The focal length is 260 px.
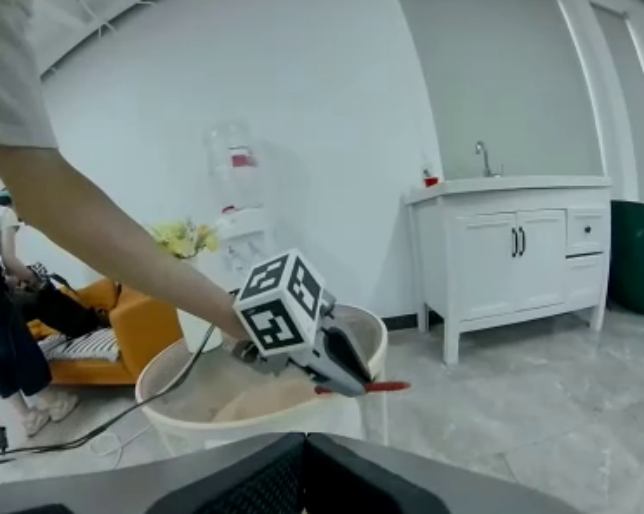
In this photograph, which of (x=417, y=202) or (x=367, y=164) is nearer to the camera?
(x=417, y=202)

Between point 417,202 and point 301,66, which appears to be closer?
point 417,202

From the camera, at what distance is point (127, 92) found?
150.8cm

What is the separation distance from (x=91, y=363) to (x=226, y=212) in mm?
1065

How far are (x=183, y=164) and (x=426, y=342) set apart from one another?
1.811 m

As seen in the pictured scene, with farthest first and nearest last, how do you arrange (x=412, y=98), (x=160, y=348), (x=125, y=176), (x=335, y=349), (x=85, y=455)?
(x=125, y=176), (x=412, y=98), (x=160, y=348), (x=85, y=455), (x=335, y=349)

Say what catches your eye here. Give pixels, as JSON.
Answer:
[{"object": "table", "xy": [221, 410]}, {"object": "pen", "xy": [386, 388]}]

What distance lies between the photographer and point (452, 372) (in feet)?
3.344

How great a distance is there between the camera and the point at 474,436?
644mm

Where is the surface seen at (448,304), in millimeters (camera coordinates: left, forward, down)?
(-545, 1058, 191)

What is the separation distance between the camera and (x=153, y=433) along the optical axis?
0.857 metres

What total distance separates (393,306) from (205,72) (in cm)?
188.9

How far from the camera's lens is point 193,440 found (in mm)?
313

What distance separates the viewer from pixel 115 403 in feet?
3.610

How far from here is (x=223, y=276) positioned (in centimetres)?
130.3

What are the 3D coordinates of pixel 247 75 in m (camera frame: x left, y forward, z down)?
(0.434, 1.458, -1.121)

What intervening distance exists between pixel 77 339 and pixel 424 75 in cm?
267.5

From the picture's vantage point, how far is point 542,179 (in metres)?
0.957
